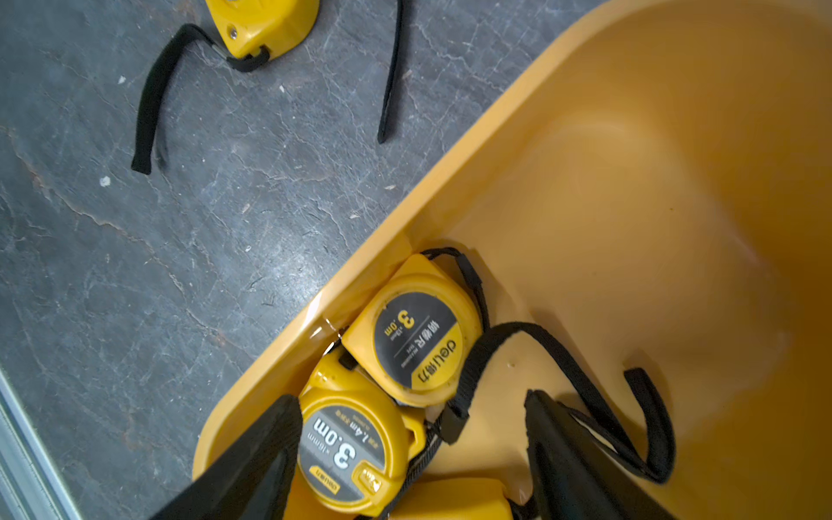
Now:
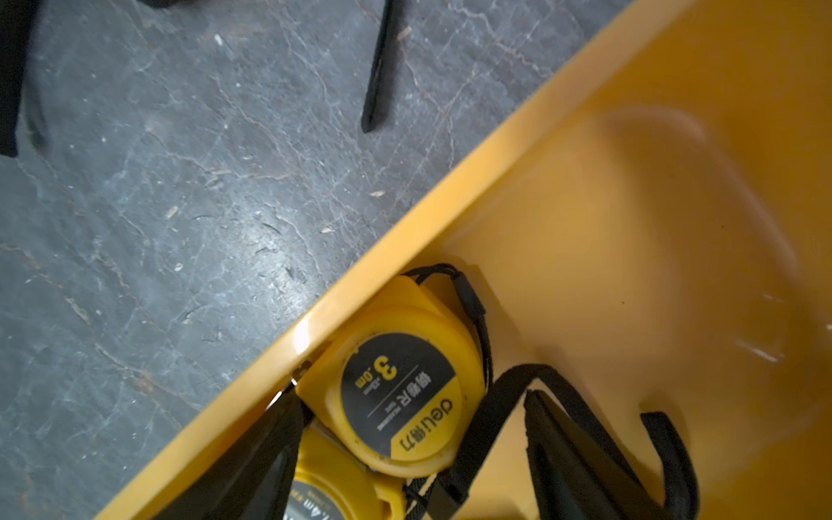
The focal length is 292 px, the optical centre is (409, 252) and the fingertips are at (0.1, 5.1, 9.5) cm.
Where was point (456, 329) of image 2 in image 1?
[456, 289]
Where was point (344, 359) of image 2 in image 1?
[376, 314]
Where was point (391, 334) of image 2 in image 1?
[409, 293]
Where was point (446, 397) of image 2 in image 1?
[451, 339]
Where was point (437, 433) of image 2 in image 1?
[445, 367]
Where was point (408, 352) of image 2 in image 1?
[422, 307]
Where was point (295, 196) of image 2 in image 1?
[331, 192]
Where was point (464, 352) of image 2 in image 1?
[464, 305]
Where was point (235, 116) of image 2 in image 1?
[291, 138]
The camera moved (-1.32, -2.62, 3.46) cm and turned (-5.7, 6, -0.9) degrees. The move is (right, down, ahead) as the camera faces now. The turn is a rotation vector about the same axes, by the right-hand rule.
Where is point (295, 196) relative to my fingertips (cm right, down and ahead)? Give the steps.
Same point in image 1: (331, 192)
Lens distortion: small
Corrected for the turn = (331, 192) rotated by (5.7, -6, 0.9) degrees = (296, 157)
Disparity in y = 157 - 196 = -39 px
Pixels from centre = 157 - 252 = -95 px
Depth = (focal length * move down - pixels from centre * move ahead) / disparity = (292 * (-2.62) - (-95) * 3.46) / (-39) = (-765.04 - (-328.7)) / (-39) = -436.34 / (-39) = 11.2 cm
Right of the camera ≈ -4.4 cm
Down from the camera ≈ -2.0 cm
Offset = (right, down, depth) - fingertips = (-4.4, -2.0, 11.2) - (0.1, 5.1, 9.5) = (-4.5, -7.1, 1.7) cm
Between the fingers? no
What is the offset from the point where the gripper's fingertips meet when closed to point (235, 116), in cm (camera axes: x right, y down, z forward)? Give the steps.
Same point in image 1: (291, 138)
Lens distortion: small, but non-square pixels can throw off triangulation
Depth by eye ≈ 11.4 cm
Right of the camera ≈ -6.8 cm
Down from the camera ≈ -5.0 cm
Offset = (right, down, depth) - fingertips = (-6.8, -5.0, 11.4) - (0.1, 5.1, 9.5) = (-6.9, -10.1, 1.9) cm
Between the fingers? no
